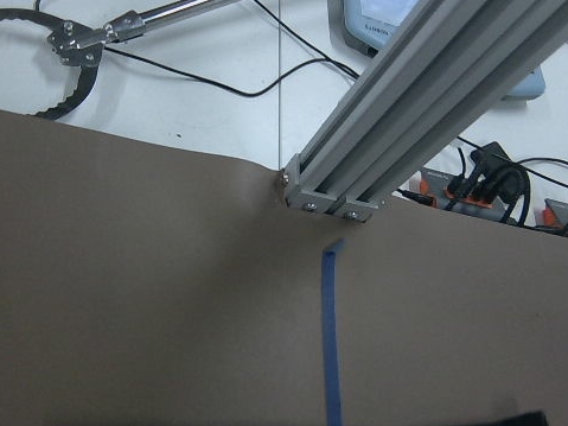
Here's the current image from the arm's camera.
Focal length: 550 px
From this vantage point, how far off is the aluminium post at 433,69? Answer in metres. Answer in JSON.
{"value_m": 0.27}
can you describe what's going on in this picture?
a grooved metal beam stands at the edge of a plain brown surface, which has a thin strip of tape on it. behind that is a pale floor with cables, plugs and a metal arm with a curved black claw. part of a device with a screen is visible near the top.
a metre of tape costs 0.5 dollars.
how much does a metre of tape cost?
a metre of tape costs 0.5 dollars.
Looking at this photo, would you say pixel 99,57 is nearer to the camera than pixel 547,126? Answer in JSON.
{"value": true}
Report the depth value at pixel 83,16. Answer in metres. Answer in JSON.
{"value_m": 0.53}
Tell me how far into the scene pixel 72,167 sits, measured from the camera. Answer in metres. Answer in JSON.
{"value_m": 0.34}
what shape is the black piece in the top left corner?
curved, like a claw
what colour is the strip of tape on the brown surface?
blue
